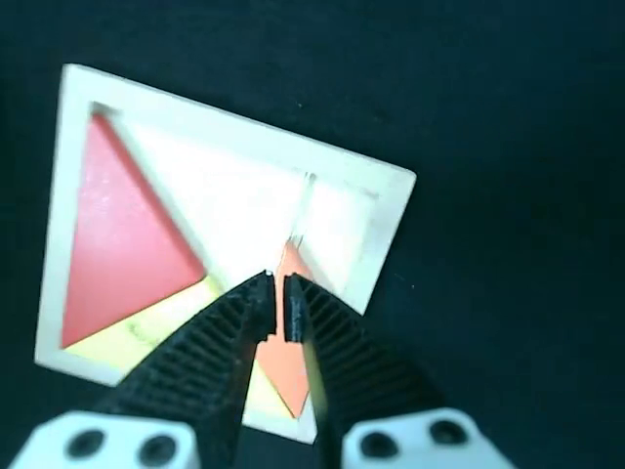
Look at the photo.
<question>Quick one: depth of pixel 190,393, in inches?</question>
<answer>About 3.4 inches.</answer>
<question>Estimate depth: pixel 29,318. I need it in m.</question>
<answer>About 0.186 metres.</answer>
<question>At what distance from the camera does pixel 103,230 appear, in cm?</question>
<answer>About 16.9 centimetres.</answer>
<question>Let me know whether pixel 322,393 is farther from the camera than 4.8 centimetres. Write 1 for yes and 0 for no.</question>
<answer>1</answer>
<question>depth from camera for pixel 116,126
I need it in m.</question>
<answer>About 0.158 metres.</answer>
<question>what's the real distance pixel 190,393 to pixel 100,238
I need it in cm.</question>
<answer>About 10.5 centimetres.</answer>
